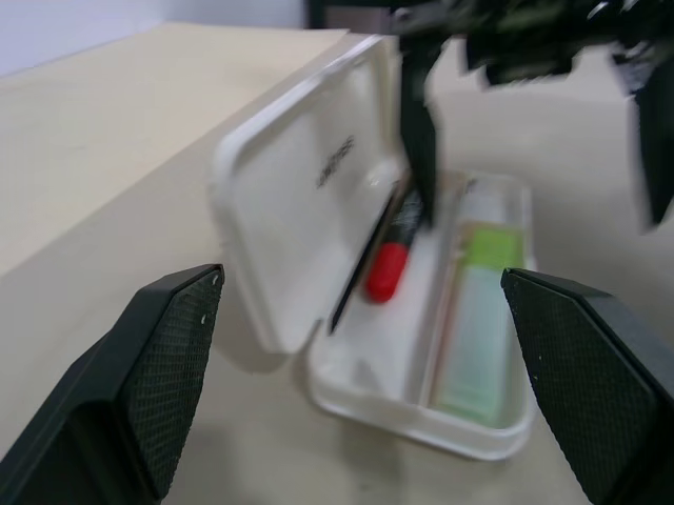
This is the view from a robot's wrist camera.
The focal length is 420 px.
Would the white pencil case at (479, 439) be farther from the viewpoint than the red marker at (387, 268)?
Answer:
no
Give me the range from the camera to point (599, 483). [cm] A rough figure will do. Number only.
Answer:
7
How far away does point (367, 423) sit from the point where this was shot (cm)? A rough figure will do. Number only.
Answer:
15
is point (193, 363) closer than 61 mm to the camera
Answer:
no
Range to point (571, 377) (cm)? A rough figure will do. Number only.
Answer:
7
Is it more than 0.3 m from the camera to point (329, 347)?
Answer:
no
